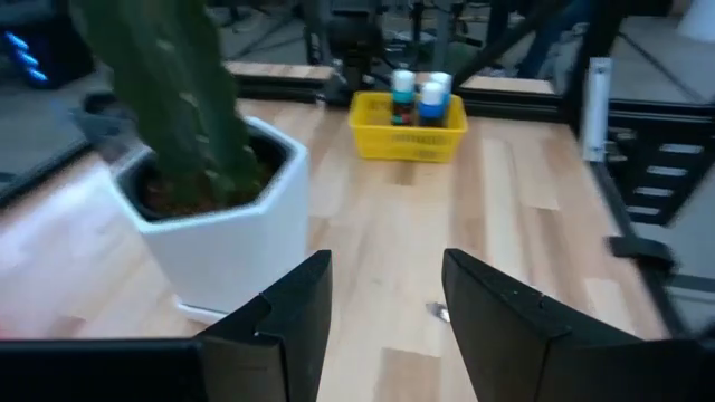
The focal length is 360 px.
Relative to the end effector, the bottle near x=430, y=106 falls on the right.
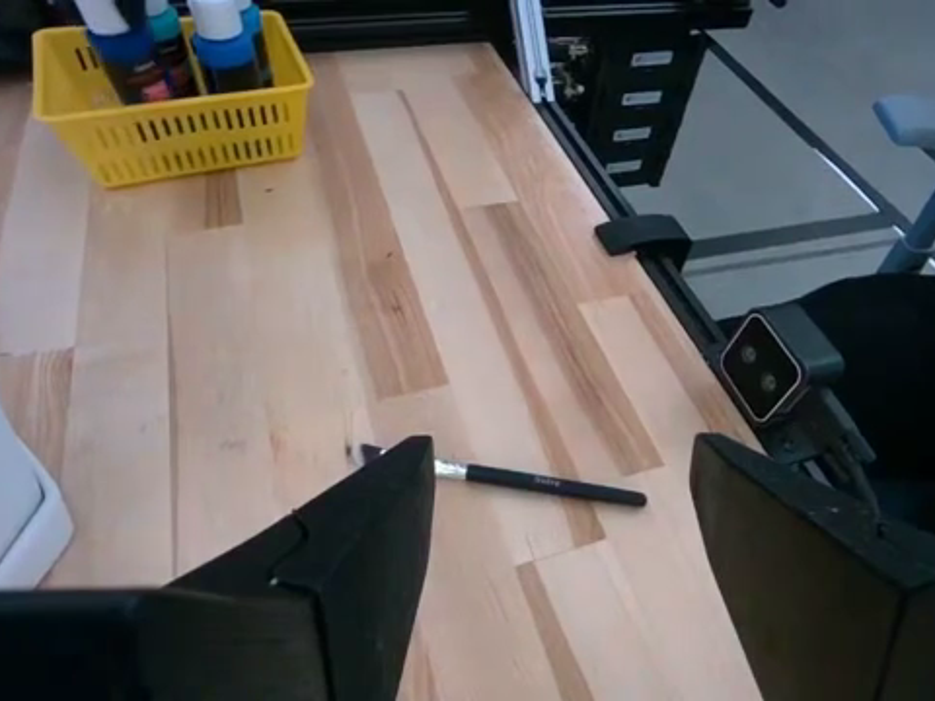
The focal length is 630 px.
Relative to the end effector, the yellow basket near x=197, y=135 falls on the left.
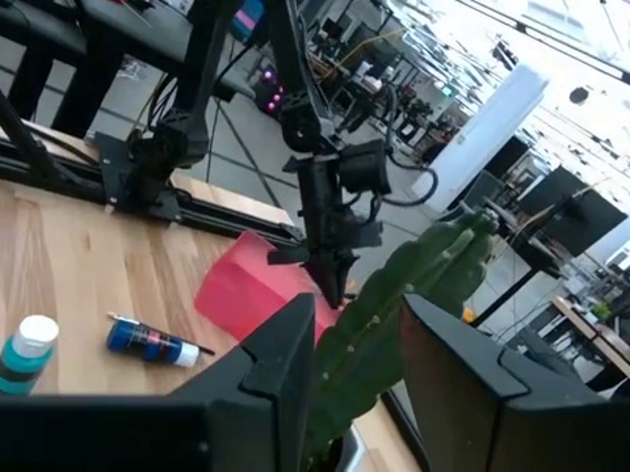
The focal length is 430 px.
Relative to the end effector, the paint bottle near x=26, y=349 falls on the left.
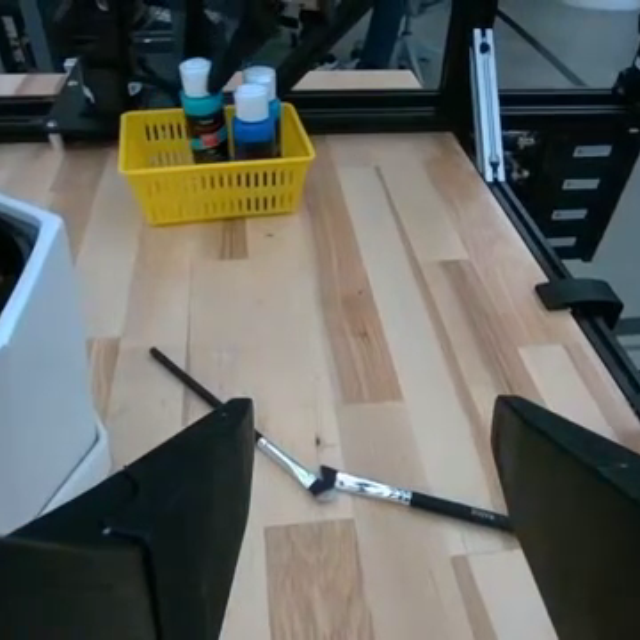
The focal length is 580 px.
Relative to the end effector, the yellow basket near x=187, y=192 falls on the left.
